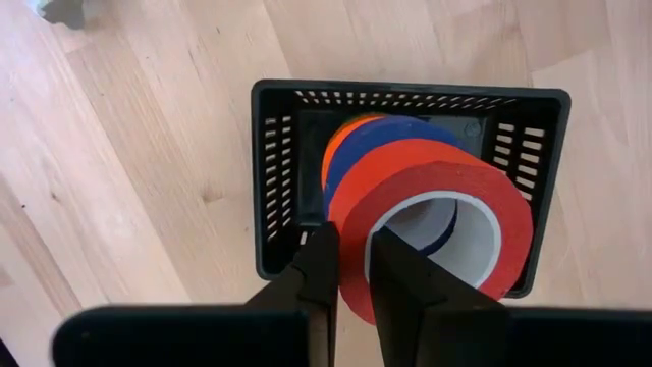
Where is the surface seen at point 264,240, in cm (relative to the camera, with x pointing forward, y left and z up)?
(17.7, 3.2, -3.0)

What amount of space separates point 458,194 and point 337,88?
0.086 metres

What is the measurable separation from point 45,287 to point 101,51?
7.74 inches

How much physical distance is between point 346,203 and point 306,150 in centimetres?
12.9

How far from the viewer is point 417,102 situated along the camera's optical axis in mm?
177

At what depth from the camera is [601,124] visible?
0.206 m

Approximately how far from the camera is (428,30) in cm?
20.1

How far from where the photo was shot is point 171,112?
22.5 centimetres

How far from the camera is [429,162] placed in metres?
0.093

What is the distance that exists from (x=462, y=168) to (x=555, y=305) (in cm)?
21.4

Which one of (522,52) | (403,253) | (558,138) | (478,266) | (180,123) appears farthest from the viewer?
(180,123)

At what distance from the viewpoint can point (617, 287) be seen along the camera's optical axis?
0.231 metres

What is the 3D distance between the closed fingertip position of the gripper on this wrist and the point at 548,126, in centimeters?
12.3

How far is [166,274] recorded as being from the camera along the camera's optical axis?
255mm

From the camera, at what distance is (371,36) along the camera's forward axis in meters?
0.204

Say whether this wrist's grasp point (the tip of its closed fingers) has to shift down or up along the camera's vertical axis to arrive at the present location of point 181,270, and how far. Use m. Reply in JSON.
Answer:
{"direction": "down", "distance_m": 0.049}

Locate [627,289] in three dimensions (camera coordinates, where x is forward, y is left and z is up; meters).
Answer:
(0.231, -0.213, -0.074)

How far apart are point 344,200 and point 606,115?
0.205 m

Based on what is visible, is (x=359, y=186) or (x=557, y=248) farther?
(x=557, y=248)

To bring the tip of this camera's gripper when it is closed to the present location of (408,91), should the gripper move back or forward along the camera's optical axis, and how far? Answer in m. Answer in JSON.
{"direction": "forward", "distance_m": 0.049}

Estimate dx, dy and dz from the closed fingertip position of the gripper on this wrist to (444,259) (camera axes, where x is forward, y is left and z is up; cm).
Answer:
(1.2, -3.3, -0.9)

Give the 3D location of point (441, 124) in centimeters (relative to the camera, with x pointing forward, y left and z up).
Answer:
(21.2, -7.5, 3.8)

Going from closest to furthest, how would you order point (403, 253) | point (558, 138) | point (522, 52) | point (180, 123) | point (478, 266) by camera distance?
point (403, 253) → point (478, 266) → point (558, 138) → point (522, 52) → point (180, 123)

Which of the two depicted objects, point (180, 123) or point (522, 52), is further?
point (180, 123)

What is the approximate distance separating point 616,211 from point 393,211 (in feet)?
0.701

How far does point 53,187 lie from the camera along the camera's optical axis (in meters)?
0.245

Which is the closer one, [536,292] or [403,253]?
[403,253]
